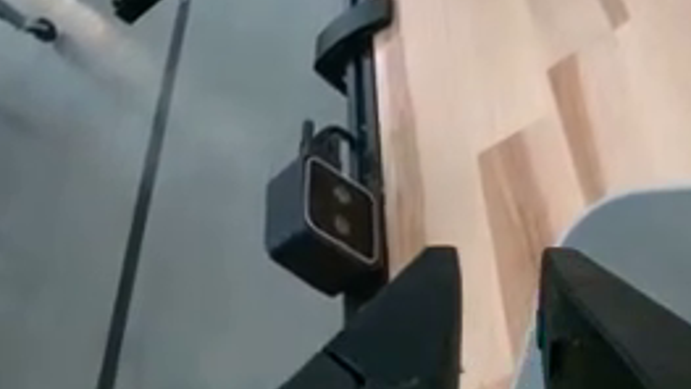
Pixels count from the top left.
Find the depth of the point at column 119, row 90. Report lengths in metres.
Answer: 3.2
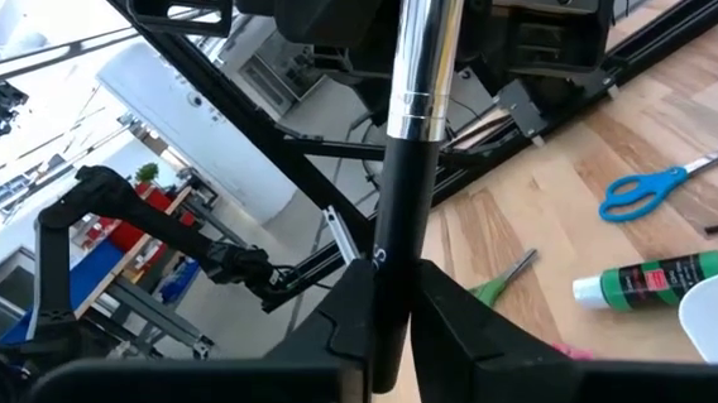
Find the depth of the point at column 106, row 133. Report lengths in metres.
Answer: 4.6
